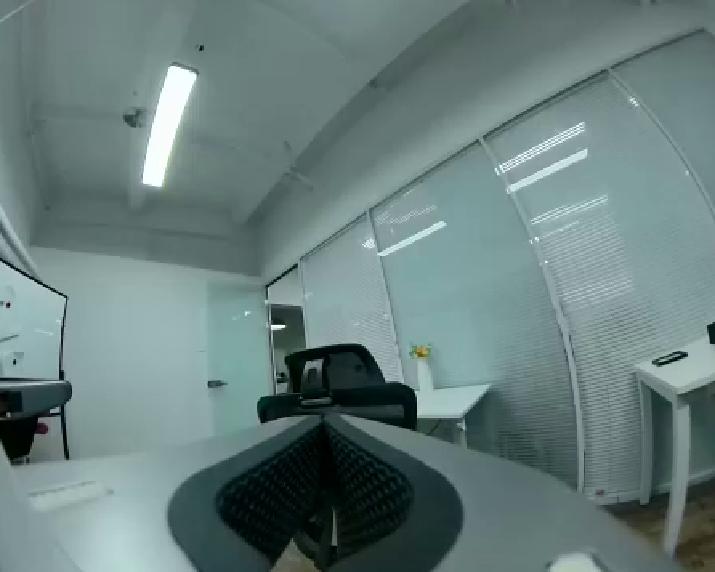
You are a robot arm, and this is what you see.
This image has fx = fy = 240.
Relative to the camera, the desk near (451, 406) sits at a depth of 105 cm.
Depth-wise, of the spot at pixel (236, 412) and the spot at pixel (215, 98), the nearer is the spot at pixel (215, 98).
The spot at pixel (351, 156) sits 239 cm from the camera.
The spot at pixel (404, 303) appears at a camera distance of 182 cm.
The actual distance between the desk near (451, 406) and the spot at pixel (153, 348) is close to 287 cm.
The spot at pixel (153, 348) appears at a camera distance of 205 cm.
